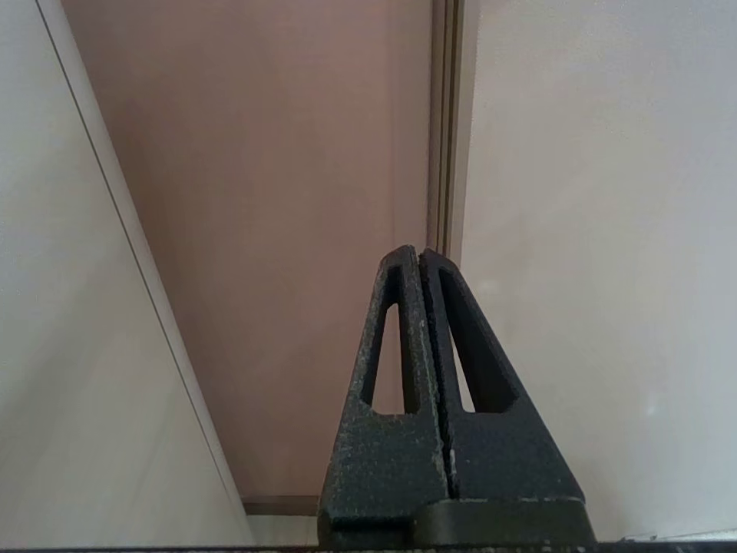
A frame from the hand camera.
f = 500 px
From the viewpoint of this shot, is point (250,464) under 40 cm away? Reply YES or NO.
NO.
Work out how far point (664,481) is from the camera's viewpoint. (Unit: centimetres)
Approx. 66.1 cm.
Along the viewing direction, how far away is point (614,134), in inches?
Approx. 15.3 in.
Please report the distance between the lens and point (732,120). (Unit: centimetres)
Approx. 38.7 cm.
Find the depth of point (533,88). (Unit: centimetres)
Approx. 36.9 cm.
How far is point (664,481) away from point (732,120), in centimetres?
Approx. 49.9 cm.
